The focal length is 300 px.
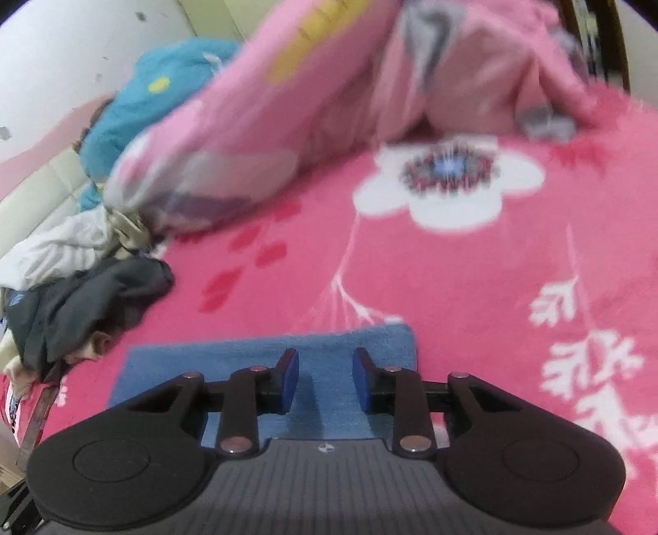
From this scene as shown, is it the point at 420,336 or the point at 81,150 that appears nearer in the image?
the point at 420,336

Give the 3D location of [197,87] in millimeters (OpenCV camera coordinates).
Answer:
(-312, -479, 592)

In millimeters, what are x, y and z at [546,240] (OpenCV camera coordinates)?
(180, -37, 207)

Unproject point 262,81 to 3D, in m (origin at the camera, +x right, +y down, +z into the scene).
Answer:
(-0.082, -0.261, 0.331)

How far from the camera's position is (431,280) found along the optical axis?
232 mm

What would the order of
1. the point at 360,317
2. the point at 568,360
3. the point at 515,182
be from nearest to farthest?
the point at 568,360 → the point at 360,317 → the point at 515,182

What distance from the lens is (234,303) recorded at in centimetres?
31.8

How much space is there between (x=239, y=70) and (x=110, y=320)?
377 millimetres

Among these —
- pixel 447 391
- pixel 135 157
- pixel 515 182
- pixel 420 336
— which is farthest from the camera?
pixel 135 157

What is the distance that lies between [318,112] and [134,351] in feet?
1.30

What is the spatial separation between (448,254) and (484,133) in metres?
0.25

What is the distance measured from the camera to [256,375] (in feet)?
0.31

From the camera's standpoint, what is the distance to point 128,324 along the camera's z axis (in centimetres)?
35.8

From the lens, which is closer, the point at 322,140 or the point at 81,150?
the point at 322,140

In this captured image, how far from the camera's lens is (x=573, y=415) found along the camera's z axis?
0.11 m

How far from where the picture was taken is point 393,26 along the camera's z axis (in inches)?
14.98

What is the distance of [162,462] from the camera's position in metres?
0.05

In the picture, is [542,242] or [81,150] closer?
[542,242]

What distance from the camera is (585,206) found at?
21.3 centimetres

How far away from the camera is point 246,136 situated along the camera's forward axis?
1.194 ft

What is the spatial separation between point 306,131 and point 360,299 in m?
0.31

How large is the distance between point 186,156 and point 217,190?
0.07 metres

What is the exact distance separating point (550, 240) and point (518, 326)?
97mm
